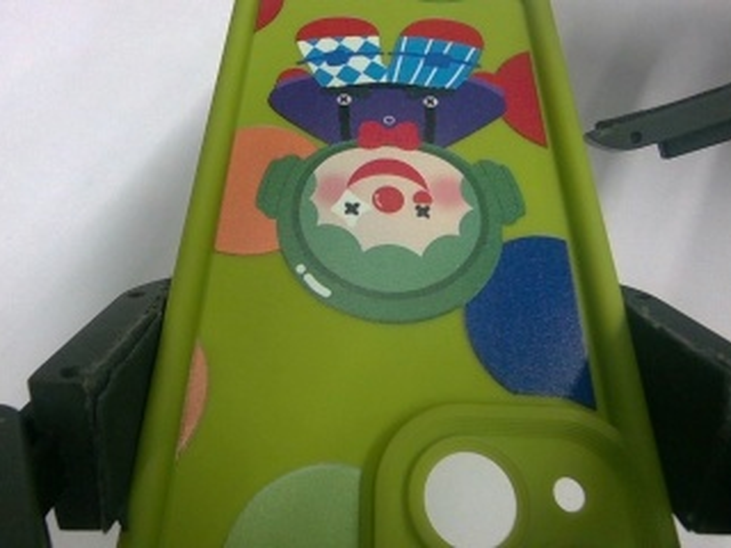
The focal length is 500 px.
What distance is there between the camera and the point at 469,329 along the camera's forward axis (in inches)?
2.96

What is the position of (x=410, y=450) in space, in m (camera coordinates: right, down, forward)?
(0.006, 0.024, 0.067)

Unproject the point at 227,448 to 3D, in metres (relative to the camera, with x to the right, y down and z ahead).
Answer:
(-0.019, 0.024, 0.067)

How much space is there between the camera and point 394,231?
0.081 m

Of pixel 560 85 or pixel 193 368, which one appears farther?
pixel 560 85

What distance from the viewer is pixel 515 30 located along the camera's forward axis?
102 mm

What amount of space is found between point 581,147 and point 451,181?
0.024 metres

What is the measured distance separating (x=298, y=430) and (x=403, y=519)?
18 mm

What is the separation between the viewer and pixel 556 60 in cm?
9.6

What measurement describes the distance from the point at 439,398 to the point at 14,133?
0.615 feet

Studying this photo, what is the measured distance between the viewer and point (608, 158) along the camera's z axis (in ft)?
0.698

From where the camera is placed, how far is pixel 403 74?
0.096m

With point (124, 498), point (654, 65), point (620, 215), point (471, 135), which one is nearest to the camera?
point (124, 498)

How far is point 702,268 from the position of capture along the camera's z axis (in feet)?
0.655

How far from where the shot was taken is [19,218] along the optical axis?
6.40 inches

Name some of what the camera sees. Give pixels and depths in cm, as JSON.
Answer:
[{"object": "case", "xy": [389, 284], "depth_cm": 7.7}]

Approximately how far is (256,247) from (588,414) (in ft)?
0.176

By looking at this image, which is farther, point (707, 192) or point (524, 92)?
point (707, 192)
